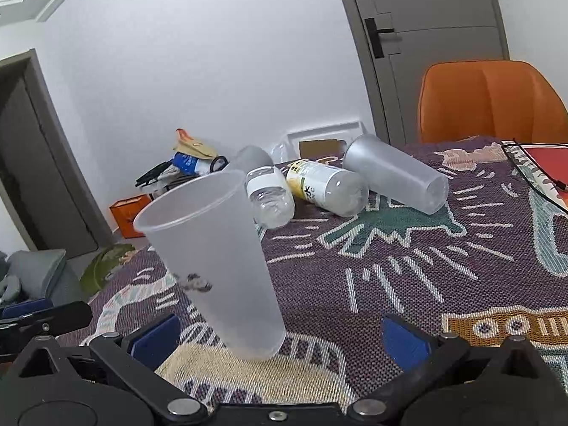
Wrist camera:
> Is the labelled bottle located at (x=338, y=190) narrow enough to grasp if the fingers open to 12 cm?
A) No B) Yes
B)
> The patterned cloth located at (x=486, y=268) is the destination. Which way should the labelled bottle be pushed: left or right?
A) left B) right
B)
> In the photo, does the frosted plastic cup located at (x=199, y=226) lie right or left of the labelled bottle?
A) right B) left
B)
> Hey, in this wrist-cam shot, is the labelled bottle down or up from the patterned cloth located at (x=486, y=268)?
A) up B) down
A)
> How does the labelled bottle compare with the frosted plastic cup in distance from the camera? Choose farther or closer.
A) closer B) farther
B)
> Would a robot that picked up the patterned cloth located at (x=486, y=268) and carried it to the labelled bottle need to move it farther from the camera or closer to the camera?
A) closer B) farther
B)
